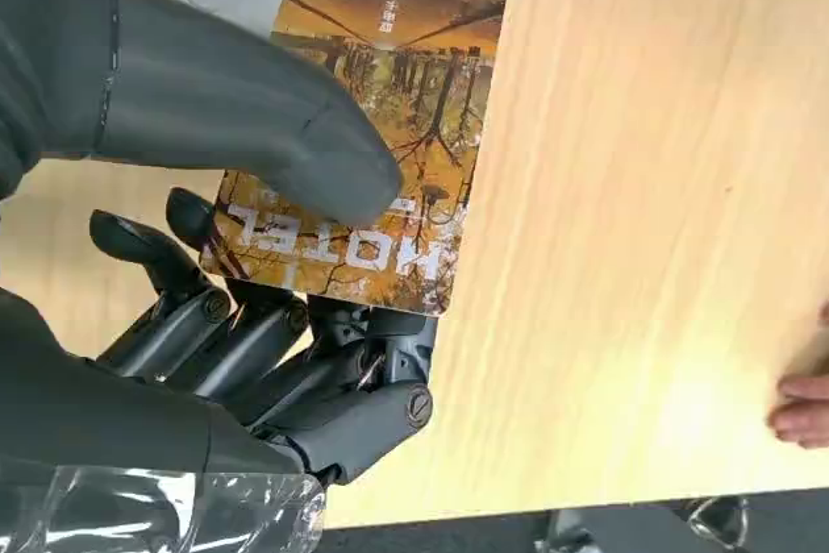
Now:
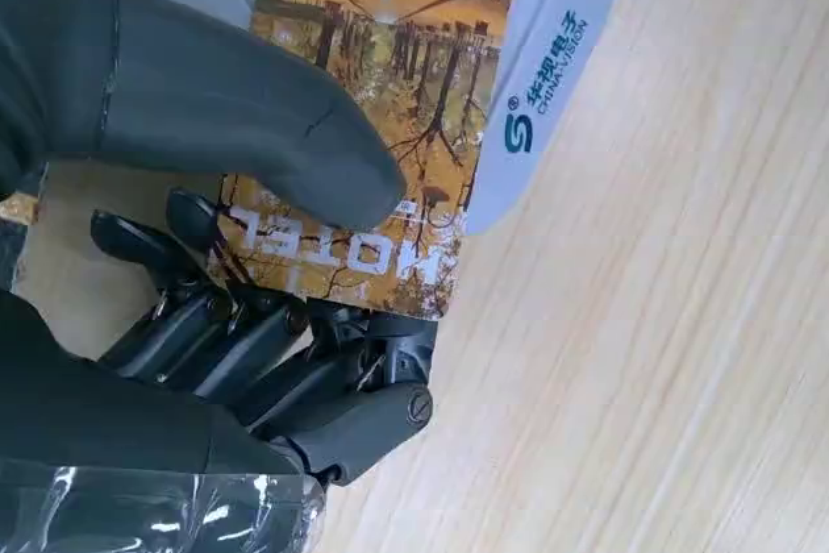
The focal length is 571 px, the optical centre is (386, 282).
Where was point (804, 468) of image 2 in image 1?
[606, 252]
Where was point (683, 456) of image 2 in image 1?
[517, 253]
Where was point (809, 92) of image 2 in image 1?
out of view
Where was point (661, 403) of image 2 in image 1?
[493, 211]
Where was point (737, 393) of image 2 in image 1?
[548, 197]
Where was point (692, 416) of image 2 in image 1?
[518, 220]
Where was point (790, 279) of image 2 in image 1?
[571, 103]
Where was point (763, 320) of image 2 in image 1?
[557, 137]
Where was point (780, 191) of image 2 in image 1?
[553, 32]
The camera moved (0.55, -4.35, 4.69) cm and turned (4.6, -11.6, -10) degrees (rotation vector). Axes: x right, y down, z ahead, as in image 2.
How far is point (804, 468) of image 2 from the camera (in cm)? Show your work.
In image 1: (606, 252)
Lens distortion: small
With the camera's turn undone = (606, 252) rotated by (-4.6, 11.6, 10) degrees = (750, 351)
Disparity in y = 351 - 468 = -117 px
Pixels from centre = 351 - 282 = 69 px
Depth = (focal length * move down - pixels from centre * move ahead) / disparity = (571 * (-4.35) - 69 * 4.69) / (-117) = (-2483.85 - 323.61) / (-117) = -2807.46 / (-117) = 24.0 cm
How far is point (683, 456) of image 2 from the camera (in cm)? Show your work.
In image 1: (517, 253)
Lens distortion: small
With the camera's turn undone = (517, 253) rotated by (-4.6, 11.6, 10) degrees = (645, 334)
Disparity in y = 334 - 456 = -122 px
Pixels from centre = 334 - 282 = 52 px
Depth = (focal length * move down - pixels from centre * move ahead) / disparity = (571 * (-4.35) - 52 * 4.69) / (-122) = (-2483.85 - 243.88) / (-122) = -2727.73 / (-122) = 22.4 cm
